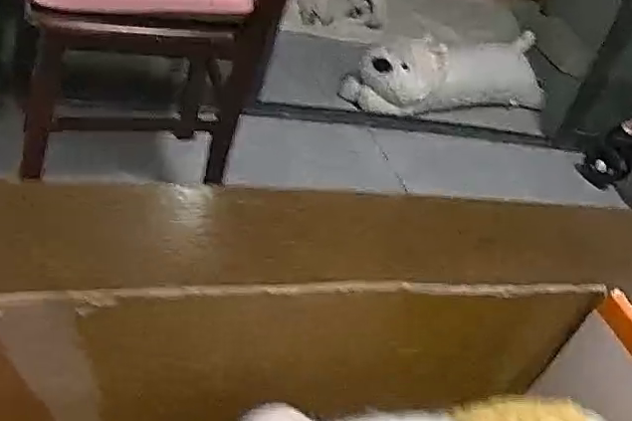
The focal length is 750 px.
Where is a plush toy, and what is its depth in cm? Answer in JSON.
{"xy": [409, 77], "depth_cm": 200.3}
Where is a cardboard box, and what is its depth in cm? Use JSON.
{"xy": [22, 323], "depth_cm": 16.1}
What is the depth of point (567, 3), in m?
3.170
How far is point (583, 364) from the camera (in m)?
0.253
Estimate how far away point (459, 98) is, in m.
2.165
